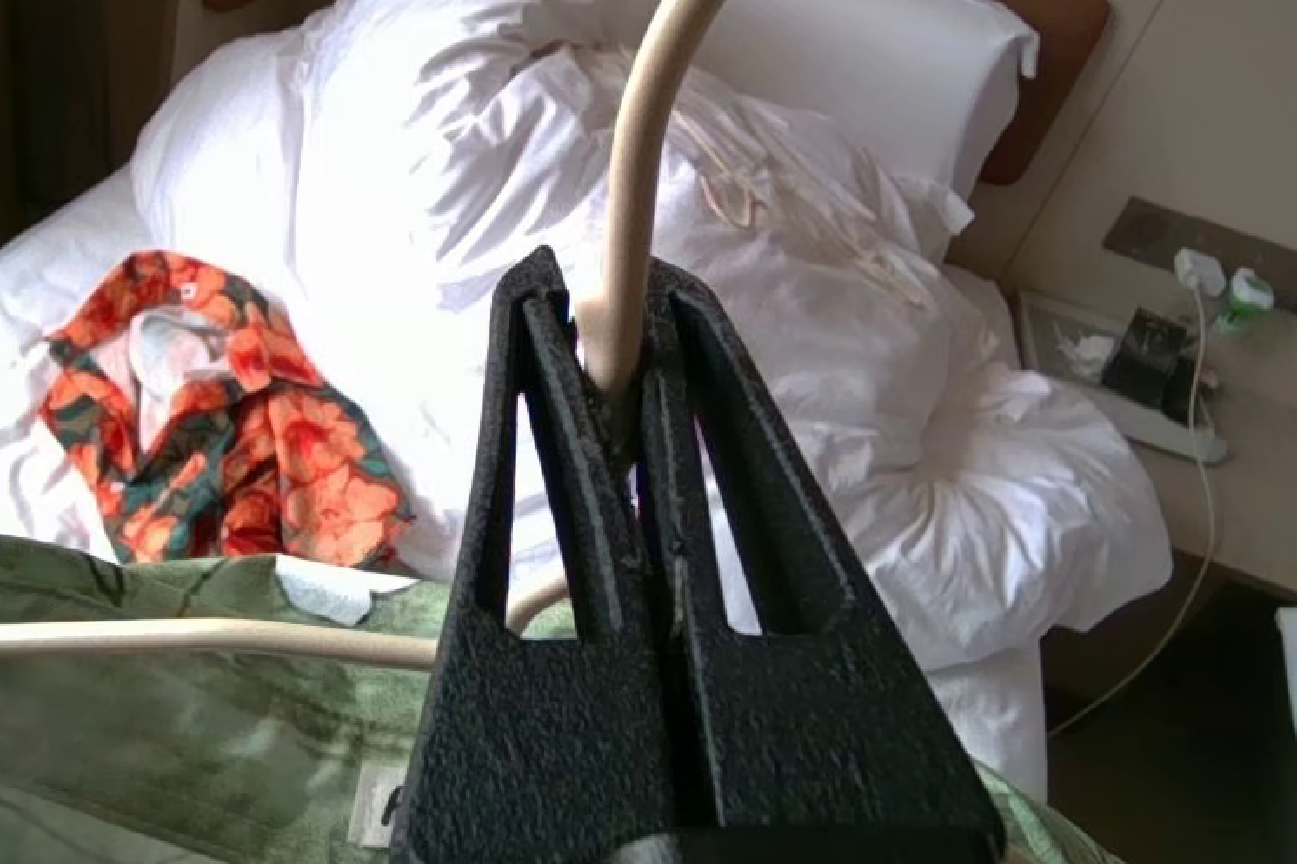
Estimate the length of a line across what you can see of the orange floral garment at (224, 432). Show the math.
True size ~ 23.1 cm
Opposite edges: (105, 527), (312, 363)
Apparent size = sqrt((312 - 105)**2 + (527 - 363)**2) = 264 px
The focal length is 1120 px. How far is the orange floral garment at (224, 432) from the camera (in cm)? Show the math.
Depth = focal length * true size / apparent size = 1120 * 23.1 / 264 = 98.0 cm
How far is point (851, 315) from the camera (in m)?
1.04
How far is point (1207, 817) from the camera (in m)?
1.79
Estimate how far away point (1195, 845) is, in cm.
174.3
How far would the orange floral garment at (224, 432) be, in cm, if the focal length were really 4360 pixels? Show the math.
Depth = focal length * true size / apparent size = 4360 * 23.1 / 264 = 381.5 cm
